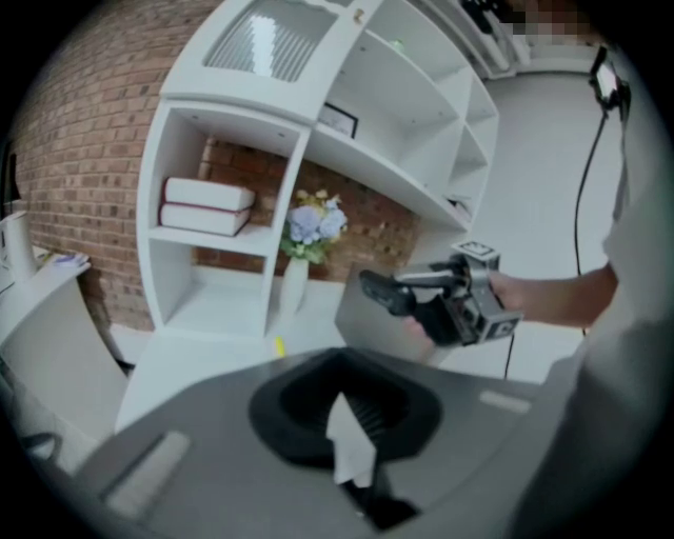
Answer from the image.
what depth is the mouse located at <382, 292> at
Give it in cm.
~23.7 cm
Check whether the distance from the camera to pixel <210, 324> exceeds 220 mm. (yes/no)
yes
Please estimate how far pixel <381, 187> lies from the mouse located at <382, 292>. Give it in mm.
~437 mm
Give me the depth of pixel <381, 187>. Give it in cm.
~51.4 cm
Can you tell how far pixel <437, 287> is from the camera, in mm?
~204 mm
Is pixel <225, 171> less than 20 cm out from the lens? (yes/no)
no
